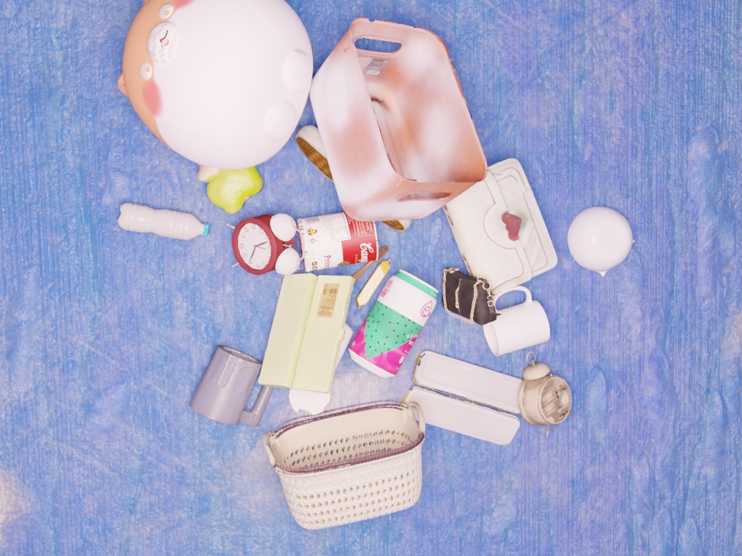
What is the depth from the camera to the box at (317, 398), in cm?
114.5
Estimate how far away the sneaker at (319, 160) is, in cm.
114.1
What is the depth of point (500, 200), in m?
1.122
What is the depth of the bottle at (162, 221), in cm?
111.6
